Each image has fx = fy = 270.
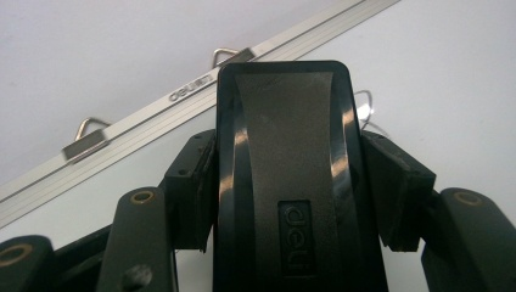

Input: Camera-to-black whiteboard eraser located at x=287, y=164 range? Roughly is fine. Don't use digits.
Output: eight centimetres
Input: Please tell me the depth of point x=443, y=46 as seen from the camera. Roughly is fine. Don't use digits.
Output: fourteen centimetres
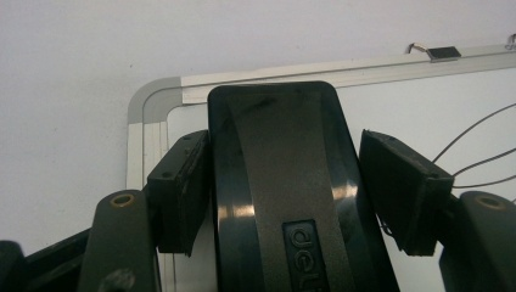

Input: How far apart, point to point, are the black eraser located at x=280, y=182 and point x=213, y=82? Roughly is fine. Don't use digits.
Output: eight centimetres
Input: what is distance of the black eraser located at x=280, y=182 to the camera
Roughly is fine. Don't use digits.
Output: eight centimetres
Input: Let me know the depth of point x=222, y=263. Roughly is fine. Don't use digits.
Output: seven centimetres
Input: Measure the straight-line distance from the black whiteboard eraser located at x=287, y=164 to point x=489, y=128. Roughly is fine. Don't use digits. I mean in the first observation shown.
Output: eleven centimetres
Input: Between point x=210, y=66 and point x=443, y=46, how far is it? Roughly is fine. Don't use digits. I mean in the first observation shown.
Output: thirteen centimetres
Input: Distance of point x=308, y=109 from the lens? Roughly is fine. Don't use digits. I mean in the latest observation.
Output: nine centimetres
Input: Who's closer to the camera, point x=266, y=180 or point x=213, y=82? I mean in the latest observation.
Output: point x=266, y=180
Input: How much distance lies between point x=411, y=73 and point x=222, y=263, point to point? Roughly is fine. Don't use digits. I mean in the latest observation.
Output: fourteen centimetres
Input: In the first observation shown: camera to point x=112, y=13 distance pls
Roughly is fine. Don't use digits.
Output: sixteen centimetres
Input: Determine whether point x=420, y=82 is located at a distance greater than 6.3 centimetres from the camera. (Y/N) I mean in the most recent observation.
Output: Y
